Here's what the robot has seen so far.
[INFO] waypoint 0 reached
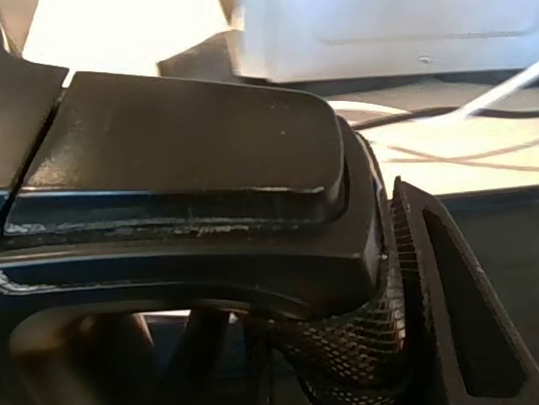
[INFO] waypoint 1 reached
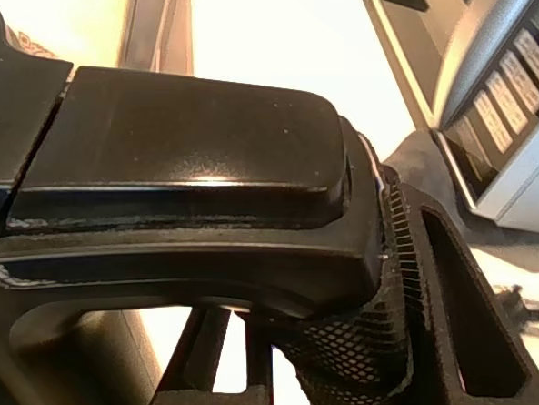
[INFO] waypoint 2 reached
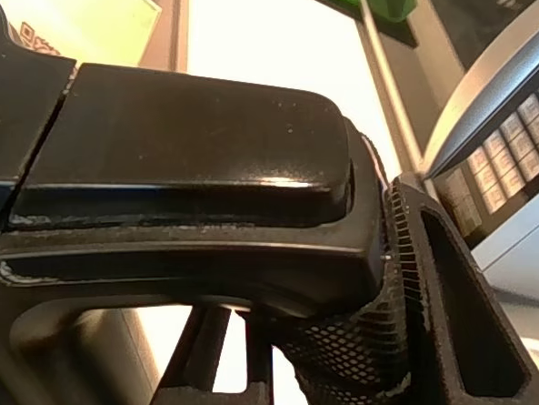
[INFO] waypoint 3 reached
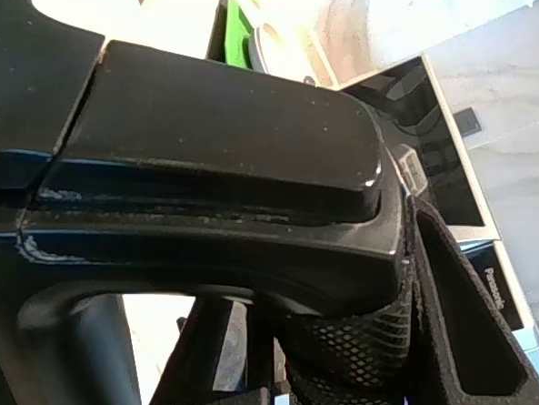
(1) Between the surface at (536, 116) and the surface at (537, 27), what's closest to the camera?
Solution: surface at (536, 116)
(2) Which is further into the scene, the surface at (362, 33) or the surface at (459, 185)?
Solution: surface at (362, 33)
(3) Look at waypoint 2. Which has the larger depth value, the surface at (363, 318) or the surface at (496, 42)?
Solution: surface at (496, 42)
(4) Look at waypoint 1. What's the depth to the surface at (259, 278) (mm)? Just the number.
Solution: 82
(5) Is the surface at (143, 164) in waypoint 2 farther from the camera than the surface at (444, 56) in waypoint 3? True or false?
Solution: false
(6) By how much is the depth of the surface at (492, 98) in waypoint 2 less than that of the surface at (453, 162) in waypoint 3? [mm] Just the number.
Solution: 114
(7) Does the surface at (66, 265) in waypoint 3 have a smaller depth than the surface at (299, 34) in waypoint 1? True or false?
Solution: true
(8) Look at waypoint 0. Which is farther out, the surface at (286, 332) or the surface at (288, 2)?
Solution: surface at (288, 2)
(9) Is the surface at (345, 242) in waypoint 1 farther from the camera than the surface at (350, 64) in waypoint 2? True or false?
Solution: false
